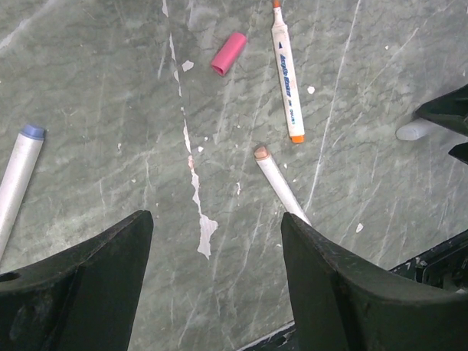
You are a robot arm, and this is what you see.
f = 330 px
Relative to the end effector, the grey pen @ 4,211 falls on the left.
From the end effector fingertips to the uncapped orange-tipped pen @ 286,70 it is 159 mm.
Measured from the fingertips, the white pen @ 279,181 is 139 mm away.
Seen from the wrist camera, the loose pink cap @ 229,54 is offset from the fingertips by 4 mm right.
In the pointing direction, the distance still to close between the jaws and the loose pink cap @ 229,54 is 136 mm.
The Euclidean distance from the gripper fingertips to the blue cap @ 32,132 is 125 mm.
